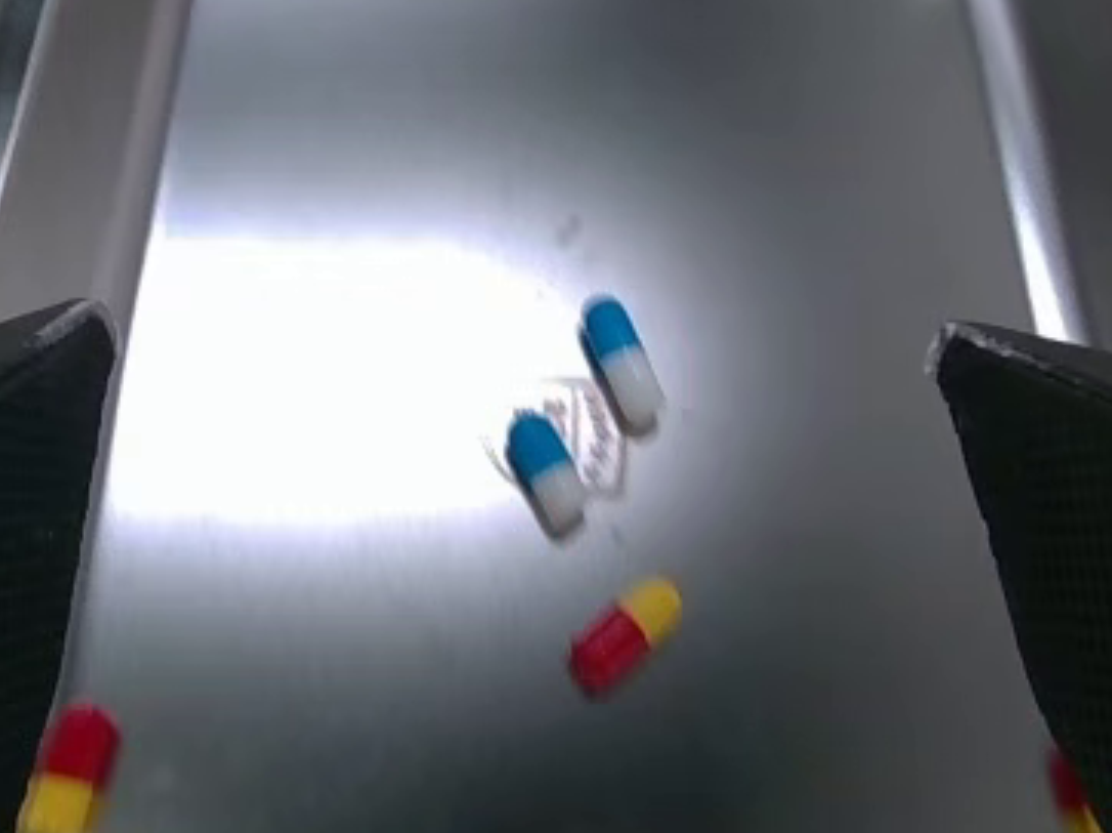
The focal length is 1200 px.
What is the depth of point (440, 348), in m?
0.206
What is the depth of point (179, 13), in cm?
23.9
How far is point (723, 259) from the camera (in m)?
0.216
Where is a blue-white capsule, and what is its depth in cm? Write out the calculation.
Position in the image: (609, 336)
Opposite edges: (591, 301), (653, 424)
Apparent span = sqrt((653 - 591)^2 + (424 - 301)^2) = 138 px
True span: about 2.4 cm
Distance from the camera = focal length * true span / apparent span = 1200 * 2.4 / 138 = 20.9 cm
